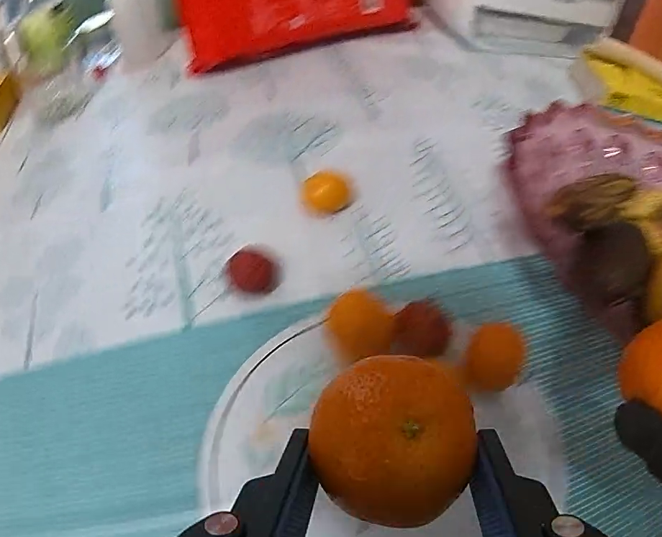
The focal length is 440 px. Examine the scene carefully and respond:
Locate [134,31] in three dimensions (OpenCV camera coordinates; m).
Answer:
(-0.249, -0.299, 0.455)

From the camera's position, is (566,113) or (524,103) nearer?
(566,113)

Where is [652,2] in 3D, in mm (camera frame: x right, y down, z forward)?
(1445, -1373, 1418)

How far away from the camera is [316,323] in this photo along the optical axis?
26.9 centimetres

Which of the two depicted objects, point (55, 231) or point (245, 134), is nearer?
point (55, 231)

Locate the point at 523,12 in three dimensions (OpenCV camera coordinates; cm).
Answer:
(22.3, -33.0, 44.8)

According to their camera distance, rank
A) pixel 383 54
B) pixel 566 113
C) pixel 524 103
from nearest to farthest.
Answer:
pixel 566 113 < pixel 524 103 < pixel 383 54

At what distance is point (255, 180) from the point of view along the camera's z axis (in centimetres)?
34.6

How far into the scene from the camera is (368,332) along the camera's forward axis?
9.05 inches

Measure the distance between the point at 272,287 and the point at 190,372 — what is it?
0.076 m

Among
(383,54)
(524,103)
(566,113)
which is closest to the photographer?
(566,113)

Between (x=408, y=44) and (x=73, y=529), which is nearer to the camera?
(x=73, y=529)

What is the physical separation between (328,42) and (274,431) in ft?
1.522

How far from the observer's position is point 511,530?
67 millimetres

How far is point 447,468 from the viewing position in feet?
0.304

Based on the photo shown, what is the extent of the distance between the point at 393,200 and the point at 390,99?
0.489ft

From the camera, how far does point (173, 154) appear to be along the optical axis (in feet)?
1.212

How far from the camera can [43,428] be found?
0.734 ft

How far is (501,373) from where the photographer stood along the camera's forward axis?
216 mm

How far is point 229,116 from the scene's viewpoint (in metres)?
0.402

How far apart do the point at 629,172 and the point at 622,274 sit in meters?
0.163

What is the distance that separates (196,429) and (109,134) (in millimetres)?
320

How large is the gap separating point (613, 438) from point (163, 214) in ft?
1.162
